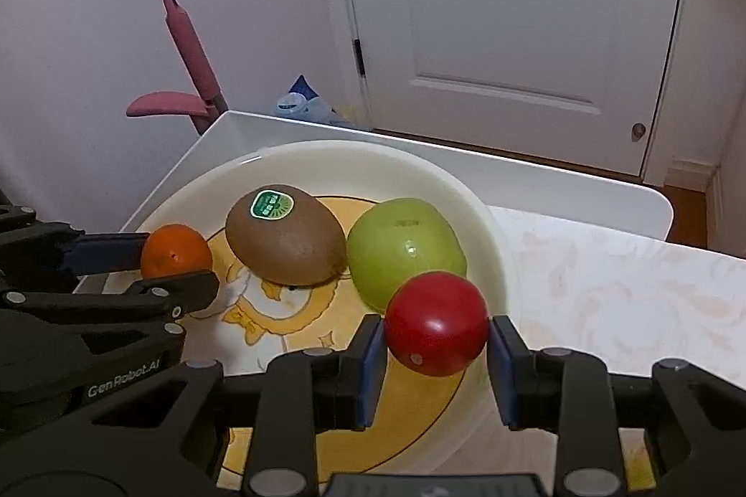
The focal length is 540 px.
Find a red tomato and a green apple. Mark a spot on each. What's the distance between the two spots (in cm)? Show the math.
Red tomato: at (435, 318), depth ≈ 13.0 cm
Green apple: at (403, 237), depth ≈ 22.2 cm
Gap across the image ≈ 1.9 cm
Depth gap = 22.2 - 13.0 = 9.2 cm
Distance = √(gap across the image² + depth gap²) = √(1.9² + 9.2²) = 9.4 cm
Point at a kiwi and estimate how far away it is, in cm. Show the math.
Pixel: (283, 234)
Opposite edges: (242, 196), (331, 278)
Size in the image = √((331 - 242)² + (278 - 196)²) = 121 px
Real size ≈ 6.0 cm
Depth = focal length × real size / size in the image = 540 × 6.0 / 121 = 26.8 cm
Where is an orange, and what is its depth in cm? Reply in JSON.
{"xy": [172, 250], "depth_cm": 21.8}
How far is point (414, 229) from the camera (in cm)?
22.4
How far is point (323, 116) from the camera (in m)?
0.885
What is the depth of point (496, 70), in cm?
126.0
